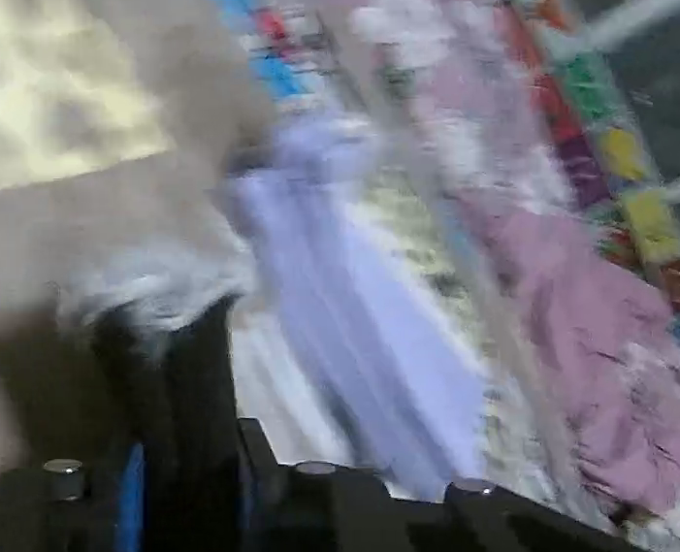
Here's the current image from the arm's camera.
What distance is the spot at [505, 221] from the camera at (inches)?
49.6

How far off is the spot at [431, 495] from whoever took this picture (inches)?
14.7

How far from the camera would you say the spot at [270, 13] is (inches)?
25.7

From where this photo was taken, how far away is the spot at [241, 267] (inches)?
12.2

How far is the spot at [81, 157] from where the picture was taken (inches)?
9.3

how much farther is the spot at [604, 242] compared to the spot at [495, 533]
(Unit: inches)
59.6

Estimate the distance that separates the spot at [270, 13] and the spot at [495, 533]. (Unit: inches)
25.1

